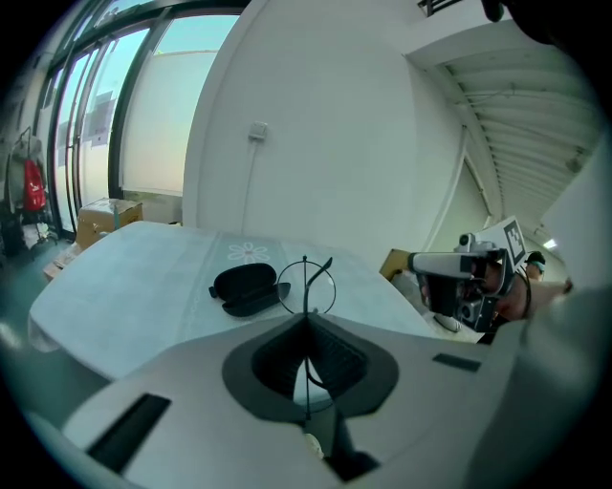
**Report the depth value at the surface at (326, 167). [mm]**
825 mm

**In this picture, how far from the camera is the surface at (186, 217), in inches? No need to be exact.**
28 in

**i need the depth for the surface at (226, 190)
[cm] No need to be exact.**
73 cm

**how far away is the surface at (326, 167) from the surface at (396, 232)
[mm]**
918 mm

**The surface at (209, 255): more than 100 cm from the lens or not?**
no

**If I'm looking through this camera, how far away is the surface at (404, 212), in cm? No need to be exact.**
117 cm

